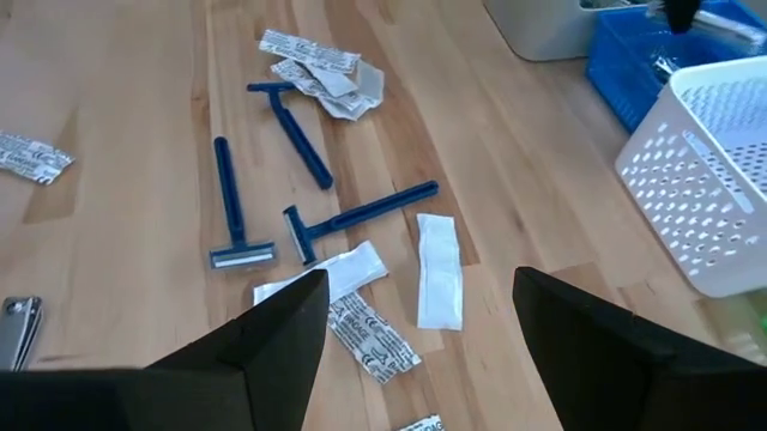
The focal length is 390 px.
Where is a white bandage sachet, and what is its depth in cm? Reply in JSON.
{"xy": [440, 286], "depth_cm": 25.3}
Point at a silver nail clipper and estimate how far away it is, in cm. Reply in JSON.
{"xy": [22, 307], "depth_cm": 22.1}
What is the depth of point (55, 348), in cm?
22.4
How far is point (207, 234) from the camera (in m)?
0.269
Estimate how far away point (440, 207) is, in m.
0.294
